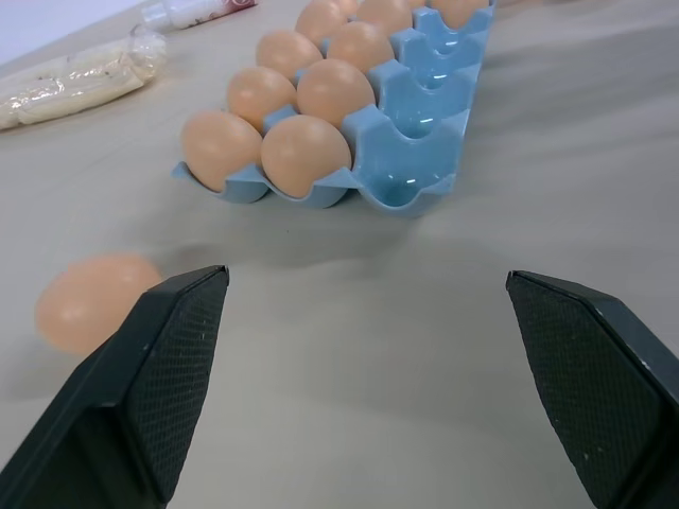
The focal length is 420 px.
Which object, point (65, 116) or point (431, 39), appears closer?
point (431, 39)

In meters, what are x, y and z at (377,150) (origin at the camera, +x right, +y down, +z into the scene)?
(0.019, -0.051, 0.202)

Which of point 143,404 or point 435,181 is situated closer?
point 143,404

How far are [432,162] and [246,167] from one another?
0.090m

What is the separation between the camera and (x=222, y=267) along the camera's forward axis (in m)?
0.103

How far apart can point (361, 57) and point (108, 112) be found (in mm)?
289

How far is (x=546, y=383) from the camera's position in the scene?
0.085m

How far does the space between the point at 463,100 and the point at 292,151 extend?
0.098 m

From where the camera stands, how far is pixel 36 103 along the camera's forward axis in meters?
0.418

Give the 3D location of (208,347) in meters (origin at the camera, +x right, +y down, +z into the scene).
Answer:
(-0.028, 0.020, 0.090)

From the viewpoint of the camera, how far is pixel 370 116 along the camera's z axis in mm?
205

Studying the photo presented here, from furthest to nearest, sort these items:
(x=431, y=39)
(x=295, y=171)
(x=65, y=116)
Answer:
1. (x=65, y=116)
2. (x=431, y=39)
3. (x=295, y=171)

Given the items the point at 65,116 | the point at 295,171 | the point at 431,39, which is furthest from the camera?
the point at 65,116

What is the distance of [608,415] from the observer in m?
0.066

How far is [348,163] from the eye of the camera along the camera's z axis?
0.651ft

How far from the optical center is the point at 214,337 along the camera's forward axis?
0.312 feet

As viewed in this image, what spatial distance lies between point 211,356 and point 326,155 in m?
0.120

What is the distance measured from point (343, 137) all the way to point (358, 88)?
3.3 cm

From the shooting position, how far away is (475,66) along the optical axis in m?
0.223

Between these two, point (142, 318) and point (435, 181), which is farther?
point (435, 181)

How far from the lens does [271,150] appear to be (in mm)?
192

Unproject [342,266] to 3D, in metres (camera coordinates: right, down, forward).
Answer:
(0.002, 0.005, 0.198)

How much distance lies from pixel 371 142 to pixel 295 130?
0.037m
